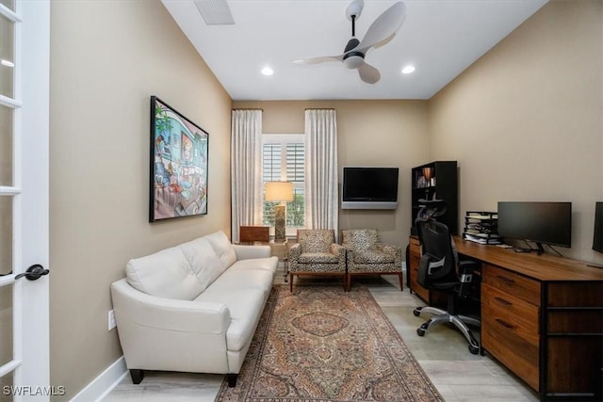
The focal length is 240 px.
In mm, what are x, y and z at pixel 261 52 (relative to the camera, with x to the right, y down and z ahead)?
(-474, -1761, 2867)

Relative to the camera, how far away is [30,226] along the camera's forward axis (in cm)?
104

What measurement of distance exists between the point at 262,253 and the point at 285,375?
70.5 inches

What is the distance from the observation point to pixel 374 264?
342cm

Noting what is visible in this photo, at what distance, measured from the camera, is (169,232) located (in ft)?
7.53

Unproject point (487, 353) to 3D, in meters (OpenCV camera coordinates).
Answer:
(1.55, 1.27, 2.02)

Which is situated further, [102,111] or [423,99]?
[423,99]

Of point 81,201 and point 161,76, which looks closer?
point 81,201

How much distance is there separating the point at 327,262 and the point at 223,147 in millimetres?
2403

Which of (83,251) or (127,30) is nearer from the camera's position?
(83,251)

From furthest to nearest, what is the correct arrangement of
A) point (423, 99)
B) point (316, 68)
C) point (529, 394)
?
point (423, 99), point (316, 68), point (529, 394)

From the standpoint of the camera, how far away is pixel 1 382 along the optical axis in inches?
38.3

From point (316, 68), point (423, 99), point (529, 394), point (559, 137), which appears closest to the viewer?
point (529, 394)

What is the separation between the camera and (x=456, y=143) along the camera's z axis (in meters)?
3.54

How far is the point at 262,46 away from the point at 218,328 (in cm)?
284

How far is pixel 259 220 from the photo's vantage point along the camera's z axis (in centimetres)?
424

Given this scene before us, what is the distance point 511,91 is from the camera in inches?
101

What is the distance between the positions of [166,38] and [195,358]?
2.66 m

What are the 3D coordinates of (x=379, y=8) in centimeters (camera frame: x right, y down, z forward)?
(71, -175, 220)

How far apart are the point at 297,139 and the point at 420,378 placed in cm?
366

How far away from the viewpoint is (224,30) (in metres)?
2.51

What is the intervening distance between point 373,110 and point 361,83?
778 millimetres

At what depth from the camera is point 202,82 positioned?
300 cm
